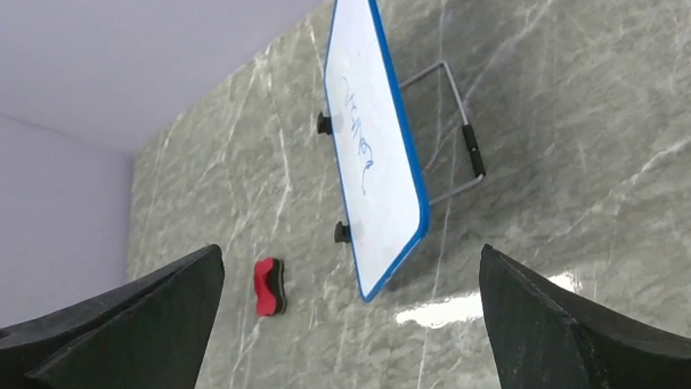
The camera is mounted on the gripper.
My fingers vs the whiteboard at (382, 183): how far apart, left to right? 0.7 in right
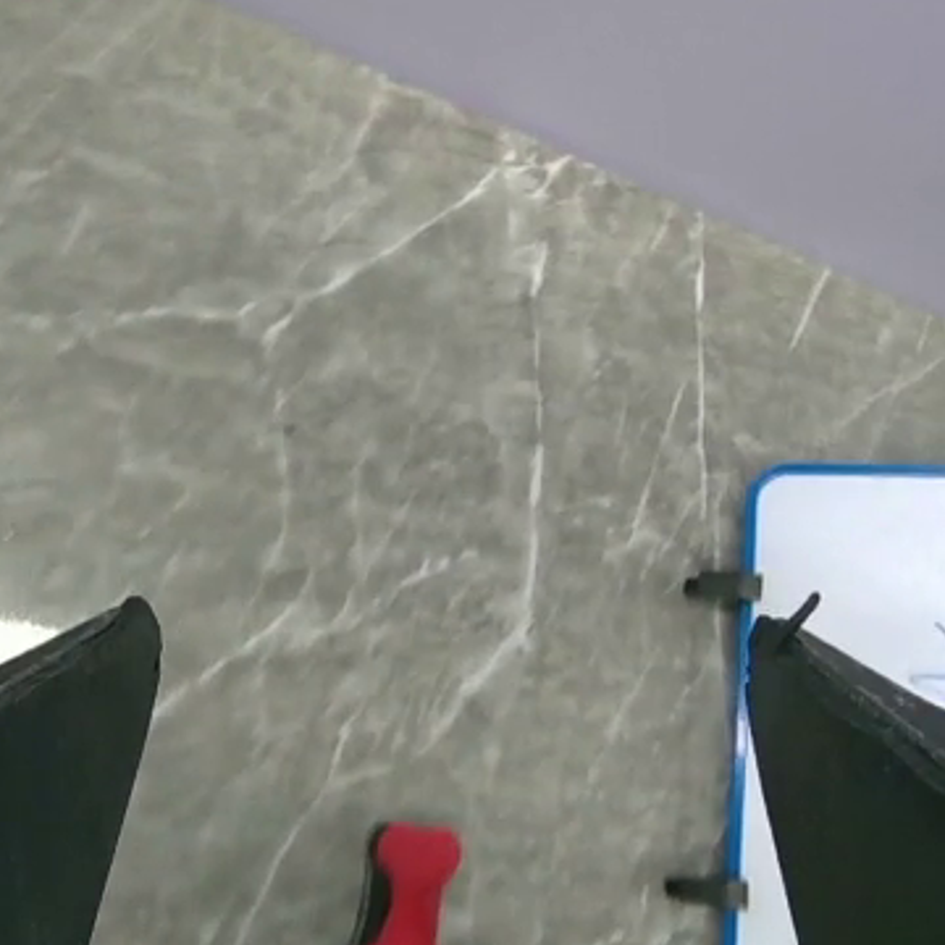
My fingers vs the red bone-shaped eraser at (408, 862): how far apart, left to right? 1.2 in left
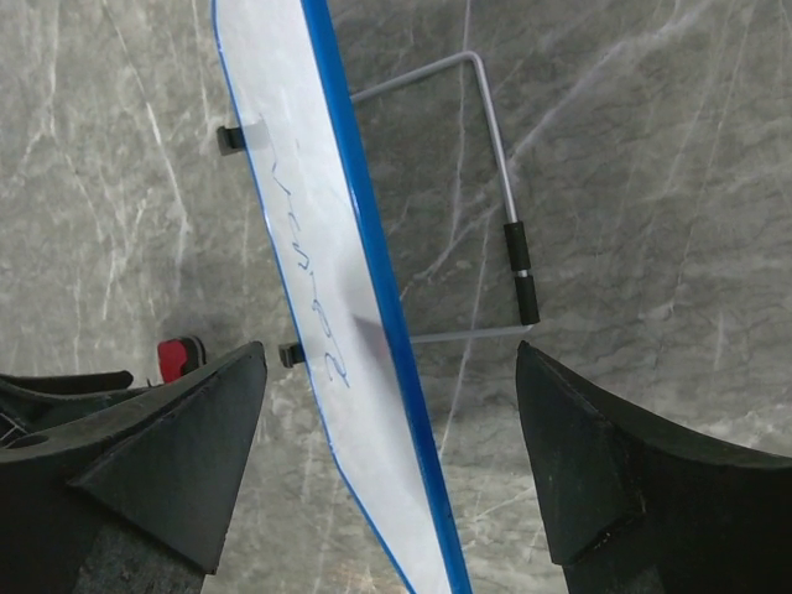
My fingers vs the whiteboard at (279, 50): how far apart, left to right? 1.4 in left
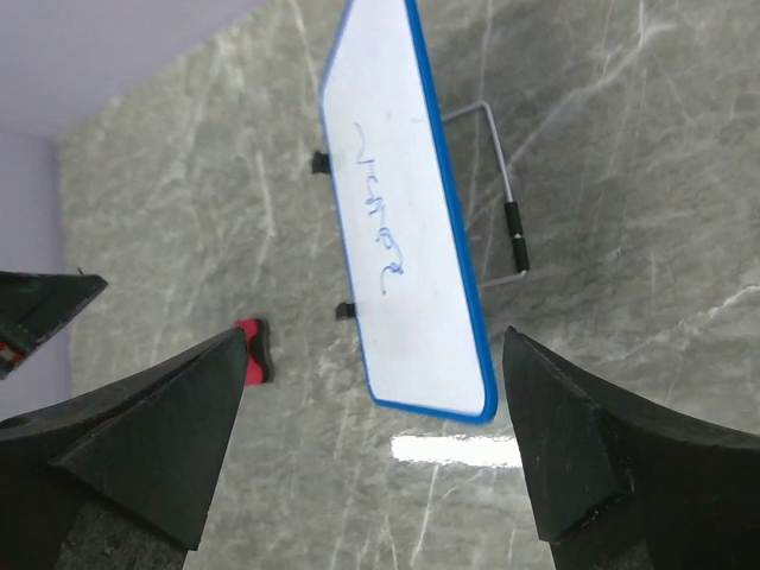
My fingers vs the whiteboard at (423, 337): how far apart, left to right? 1.0 in right
